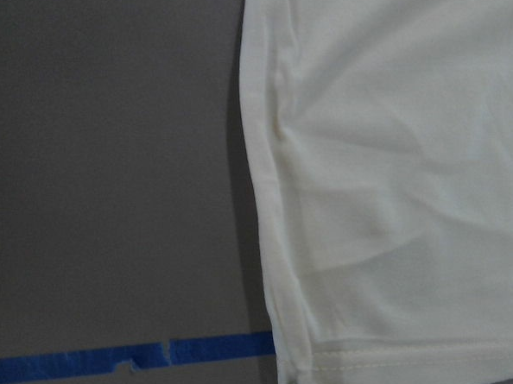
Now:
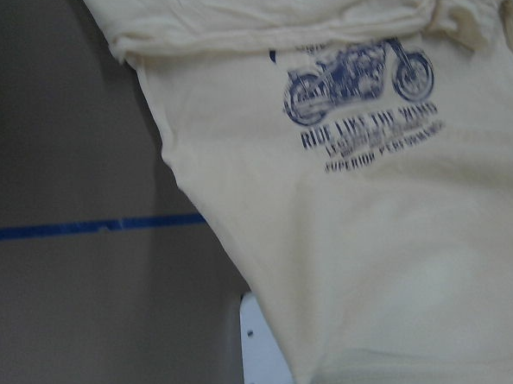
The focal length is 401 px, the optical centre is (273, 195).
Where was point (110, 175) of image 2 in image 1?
[143, 237]
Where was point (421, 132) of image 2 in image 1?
out of view
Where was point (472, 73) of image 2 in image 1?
out of view
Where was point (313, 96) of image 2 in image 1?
out of view
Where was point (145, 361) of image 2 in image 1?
out of view
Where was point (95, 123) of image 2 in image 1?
[112, 120]
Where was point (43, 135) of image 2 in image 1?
out of view
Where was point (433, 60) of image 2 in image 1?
out of view
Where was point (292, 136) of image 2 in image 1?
out of view
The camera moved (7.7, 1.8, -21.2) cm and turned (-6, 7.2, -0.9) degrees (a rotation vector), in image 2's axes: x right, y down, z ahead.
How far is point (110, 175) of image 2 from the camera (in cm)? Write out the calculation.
Match in image 1: (143, 237)
Lens distortion: small
With the camera's turn undone = (143, 237) rotated by (6, -7.2, 0.9) degrees = (85, 193)
Parallax in x = 85 − 110 = -25 px
Pixels from centre = 85 − 273 = -188 px
Depth = (focal length × move right − pixels from centre × move ahead) ÷ parallax = (401 × 7.7 − (-188) × (-21.2)) ÷ (-25) = (3087.7 − 3985.6) ÷ (-25) = -897.9 ÷ (-25) = 35.9 cm
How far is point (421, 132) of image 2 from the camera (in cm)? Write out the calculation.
Match in image 1: out of view, so can't triangulate
Estimated depth ≈ 39.5 cm
